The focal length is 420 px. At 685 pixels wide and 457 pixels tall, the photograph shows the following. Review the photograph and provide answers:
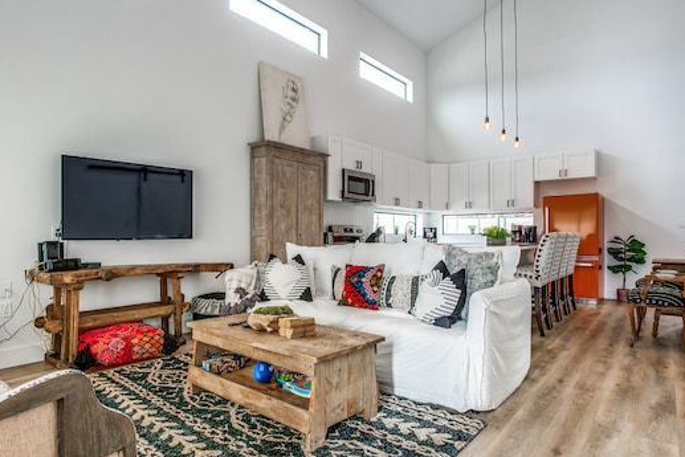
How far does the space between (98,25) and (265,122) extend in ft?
6.23

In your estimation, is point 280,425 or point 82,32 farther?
point 82,32

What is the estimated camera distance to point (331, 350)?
2.08 metres

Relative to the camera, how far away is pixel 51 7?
11.1ft

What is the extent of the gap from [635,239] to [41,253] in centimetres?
761

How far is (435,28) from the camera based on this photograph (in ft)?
25.7

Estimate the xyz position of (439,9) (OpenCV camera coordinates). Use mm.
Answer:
(1615, -3674, 7298)

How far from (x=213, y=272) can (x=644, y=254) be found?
6275 mm

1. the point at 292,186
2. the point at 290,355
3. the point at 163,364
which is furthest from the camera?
the point at 292,186

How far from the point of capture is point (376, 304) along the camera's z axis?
325cm

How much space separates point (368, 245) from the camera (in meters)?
3.74

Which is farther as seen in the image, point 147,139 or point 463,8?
point 463,8

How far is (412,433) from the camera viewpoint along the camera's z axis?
2.18 m

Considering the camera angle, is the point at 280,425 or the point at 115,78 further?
the point at 115,78

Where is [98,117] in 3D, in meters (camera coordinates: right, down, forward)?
(-2.17, -0.98, 3.68)

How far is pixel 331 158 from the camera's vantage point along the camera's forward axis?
18.7ft

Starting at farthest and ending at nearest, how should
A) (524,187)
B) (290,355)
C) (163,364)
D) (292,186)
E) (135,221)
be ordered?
(524,187)
(292,186)
(135,221)
(163,364)
(290,355)

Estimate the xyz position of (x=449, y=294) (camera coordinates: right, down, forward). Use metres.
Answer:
(0.68, 0.43, 2.74)

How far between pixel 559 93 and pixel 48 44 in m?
7.15

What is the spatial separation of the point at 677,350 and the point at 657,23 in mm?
5126

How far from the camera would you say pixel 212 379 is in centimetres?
244

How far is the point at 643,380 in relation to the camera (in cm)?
310

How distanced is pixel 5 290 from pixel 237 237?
7.27ft
